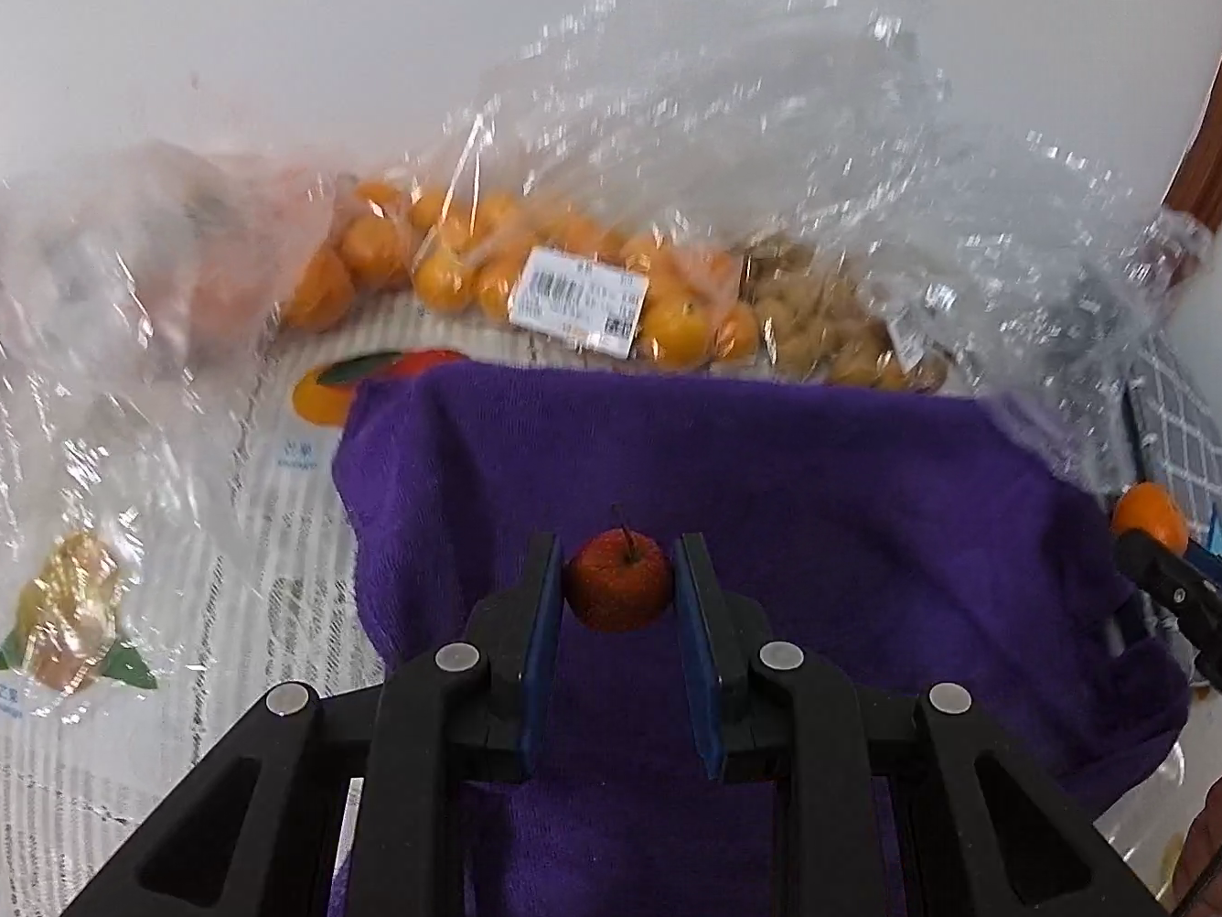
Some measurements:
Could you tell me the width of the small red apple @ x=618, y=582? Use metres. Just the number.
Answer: 0.024
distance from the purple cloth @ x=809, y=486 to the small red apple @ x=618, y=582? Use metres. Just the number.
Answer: 0.144
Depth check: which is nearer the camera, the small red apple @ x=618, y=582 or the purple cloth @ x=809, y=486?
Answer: small red apple
